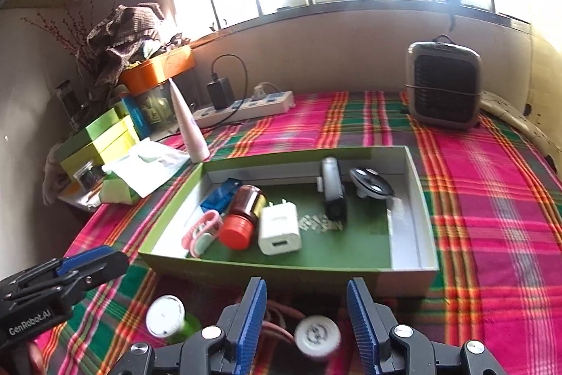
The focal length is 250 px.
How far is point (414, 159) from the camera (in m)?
0.276
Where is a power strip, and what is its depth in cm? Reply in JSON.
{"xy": [277, 102], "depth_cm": 44.4}
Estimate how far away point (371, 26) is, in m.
0.406
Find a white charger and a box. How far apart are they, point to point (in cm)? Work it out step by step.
White charger: at (280, 236), depth ~ 19.5 cm
Box: at (385, 241), depth ~ 19.8 cm
Gap across the image ~ 8.6 cm
Depth gap = 19.8 - 19.5 = 0.3 cm
Distance = sqrt(gap across the image**2 + depth gap**2) = sqrt(8.6**2 + 0.3**2) = 8.6 cm
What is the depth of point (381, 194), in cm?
21.3
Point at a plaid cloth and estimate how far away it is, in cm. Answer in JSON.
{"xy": [498, 206], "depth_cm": 19.8}
